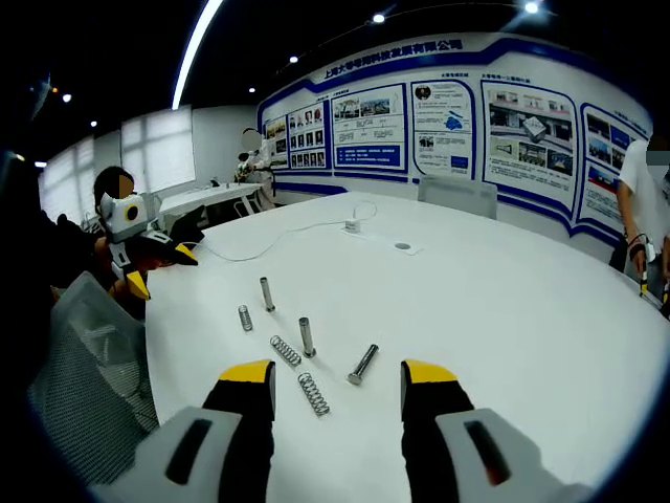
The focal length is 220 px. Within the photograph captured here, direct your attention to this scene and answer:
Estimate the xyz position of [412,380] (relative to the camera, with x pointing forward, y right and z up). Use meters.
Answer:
(0.082, 0.032, -0.053)

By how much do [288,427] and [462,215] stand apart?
3.183 ft

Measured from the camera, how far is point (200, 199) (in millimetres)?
1808

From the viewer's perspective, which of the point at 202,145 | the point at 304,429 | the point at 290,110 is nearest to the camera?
the point at 304,429

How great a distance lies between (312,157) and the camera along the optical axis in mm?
3229

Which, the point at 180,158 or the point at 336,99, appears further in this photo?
the point at 180,158

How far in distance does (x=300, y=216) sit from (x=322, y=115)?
268.9cm

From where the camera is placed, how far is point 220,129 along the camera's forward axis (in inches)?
140.34

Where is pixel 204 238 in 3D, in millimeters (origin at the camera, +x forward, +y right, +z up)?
(691, -485, 75)

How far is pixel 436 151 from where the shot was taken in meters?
1.860

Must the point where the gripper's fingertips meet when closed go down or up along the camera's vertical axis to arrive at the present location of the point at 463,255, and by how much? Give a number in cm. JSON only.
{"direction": "up", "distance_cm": 7.2}

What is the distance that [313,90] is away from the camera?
2653 mm

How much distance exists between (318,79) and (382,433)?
3707 mm

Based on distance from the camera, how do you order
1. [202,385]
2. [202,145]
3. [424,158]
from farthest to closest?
[202,145], [424,158], [202,385]

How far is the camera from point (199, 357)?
0.791 ft

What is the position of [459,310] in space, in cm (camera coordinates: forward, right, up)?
(31.7, 19.7, -8.4)

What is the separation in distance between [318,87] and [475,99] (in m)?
2.268

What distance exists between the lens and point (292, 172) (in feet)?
12.304

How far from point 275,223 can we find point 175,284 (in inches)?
17.34

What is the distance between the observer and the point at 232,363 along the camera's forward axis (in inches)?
9.48

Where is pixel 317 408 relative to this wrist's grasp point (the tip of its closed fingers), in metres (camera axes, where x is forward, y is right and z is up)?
(0.065, -0.026, -0.092)

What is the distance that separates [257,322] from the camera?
0.315 metres

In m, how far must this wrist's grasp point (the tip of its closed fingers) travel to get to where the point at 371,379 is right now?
0.127

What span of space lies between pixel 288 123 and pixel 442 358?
13.624 feet

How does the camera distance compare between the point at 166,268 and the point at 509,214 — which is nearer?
the point at 166,268

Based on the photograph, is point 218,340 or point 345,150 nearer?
point 218,340

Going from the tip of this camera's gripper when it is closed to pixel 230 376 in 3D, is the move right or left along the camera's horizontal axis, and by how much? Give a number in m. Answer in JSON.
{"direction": "left", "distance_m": 0.053}
